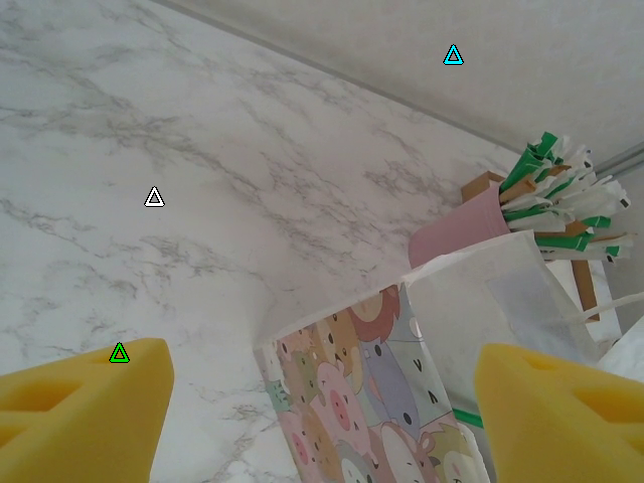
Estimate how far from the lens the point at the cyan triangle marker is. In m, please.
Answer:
0.604 m from the camera.
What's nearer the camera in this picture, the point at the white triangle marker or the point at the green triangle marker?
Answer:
The point at the green triangle marker is nearer the lens.
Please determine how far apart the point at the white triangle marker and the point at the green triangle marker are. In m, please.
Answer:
~0.369 m
